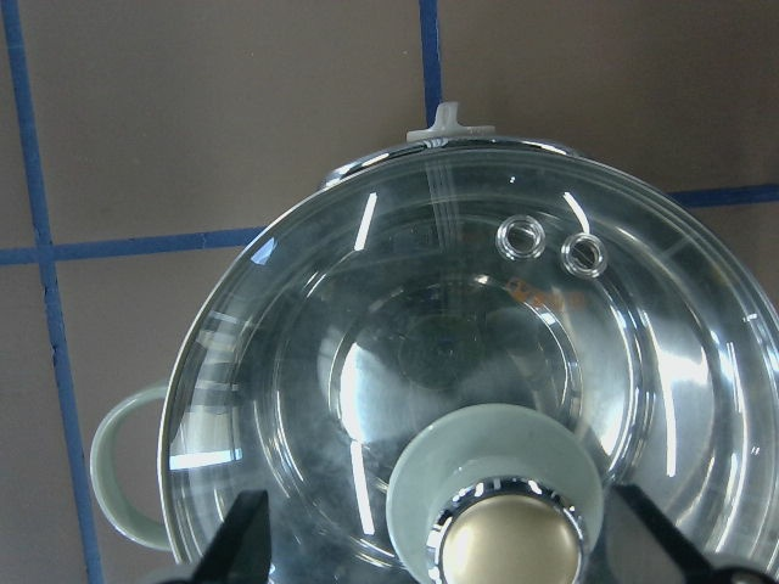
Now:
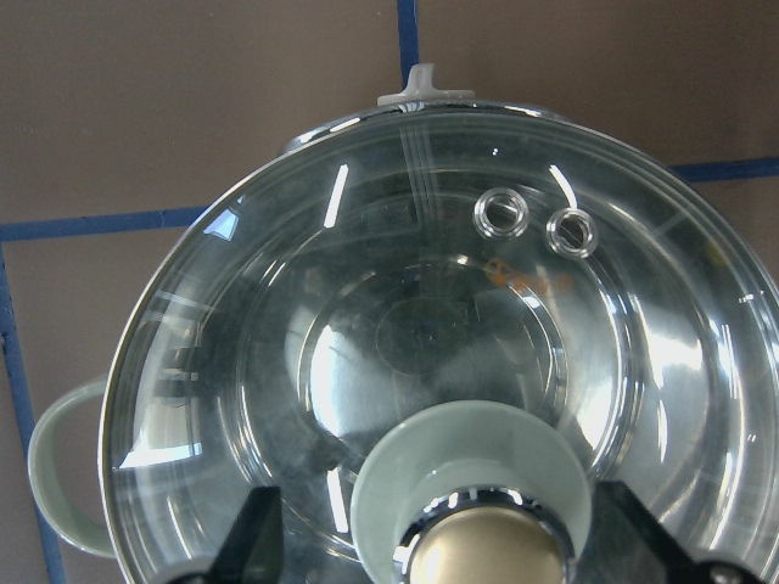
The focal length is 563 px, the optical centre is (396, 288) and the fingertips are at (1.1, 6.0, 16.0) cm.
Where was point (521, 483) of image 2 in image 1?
[541, 475]
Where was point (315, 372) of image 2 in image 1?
[344, 384]
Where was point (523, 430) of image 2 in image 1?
[542, 430]
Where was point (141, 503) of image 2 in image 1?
[193, 500]
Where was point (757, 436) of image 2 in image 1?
[759, 447]
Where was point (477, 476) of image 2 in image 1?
[501, 468]
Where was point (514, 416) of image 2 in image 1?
[533, 418]
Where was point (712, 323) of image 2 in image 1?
[717, 341]
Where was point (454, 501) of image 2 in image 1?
[480, 490]
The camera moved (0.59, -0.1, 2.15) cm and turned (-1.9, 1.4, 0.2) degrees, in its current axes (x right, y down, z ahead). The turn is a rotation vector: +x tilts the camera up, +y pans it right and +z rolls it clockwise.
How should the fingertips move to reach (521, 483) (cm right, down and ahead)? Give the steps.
In image 1: (541, 475)
Lens distortion: small
Without the rotation = (541, 475) rotated by (1.9, -1.4, -0.2) degrees = (526, 453)
Disparity in y = 453 - 483 = -30 px
Pixels from centre = 453 - 288 = 165 px
Depth = (focal length * move down - pixels from centre * move ahead) / disparity = (563 * (-0.1) - 165 * 2.15) / (-30) = (-56.3 - 354.75) / (-30) = -411.05 / (-30) = 13.7 cm
Right of the camera = (x - centre x) * depth / focal length = (521 - 396) * 13.7 / 563 = 3.0 cm
Down from the camera = (y - centre y) * depth / focal length = (483 - 288) * 13.7 / 563 = 4.7 cm
From the fingertips = (right, down, depth) - fingertips = (3.0, 4.7, 13.7) - (1.1, 6.0, 16.0) = (1.9, -1.3, -2.3) cm
Between the fingers? maybe
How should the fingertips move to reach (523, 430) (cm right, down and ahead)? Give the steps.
In image 1: (542, 430)
Lens distortion: small
Without the rotation = (542, 430) rotated by (1.9, -1.4, -0.2) degrees = (527, 409)
Disparity in y = 409 - 430 = -21 px
Pixels from centre = 409 - 288 = 121 px
Depth = (focal length * move down - pixels from centre * move ahead) / disparity = (563 * (-0.1) - 121 * 2.15) / (-21) = (-56.3 - 260.15) / (-21) = -316.45 / (-21) = 15.1 cm
Right of the camera = (x - centre x) * depth / focal length = (523 - 396) * 15.1 / 563 = 3.4 cm
Down from the camera = (y - centre y) * depth / focal length = (430 - 288) * 15.1 / 563 = 3.8 cm
From the fingertips = (right, down, depth) - fingertips = (3.4, 3.8, 15.1) - (1.1, 6.0, 16.0) = (2.3, -2.2, -0.9) cm
Between the fingers? no
